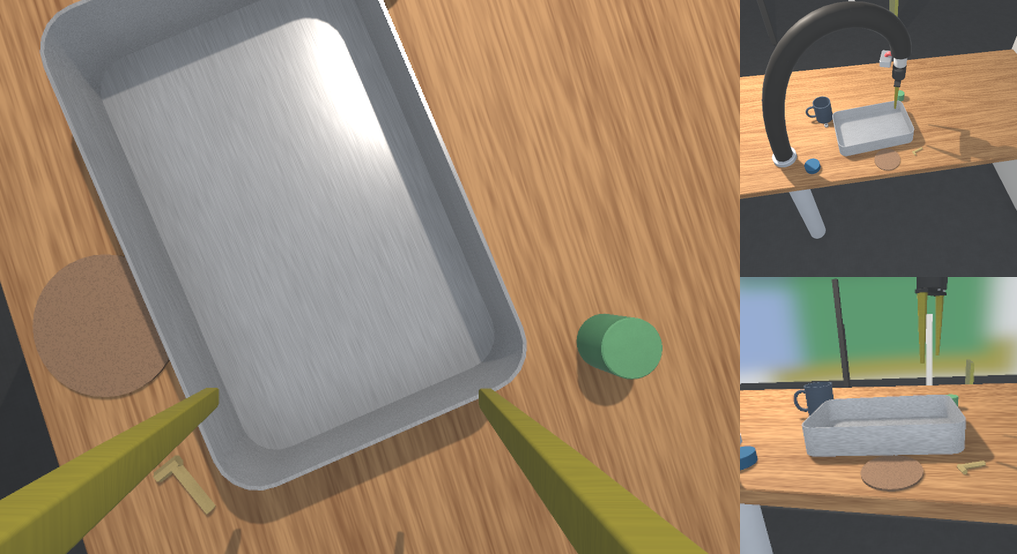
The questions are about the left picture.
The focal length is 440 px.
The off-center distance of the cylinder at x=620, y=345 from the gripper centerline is 16.7 centimetres right.
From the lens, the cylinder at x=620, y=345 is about 28.4 centimetres away.
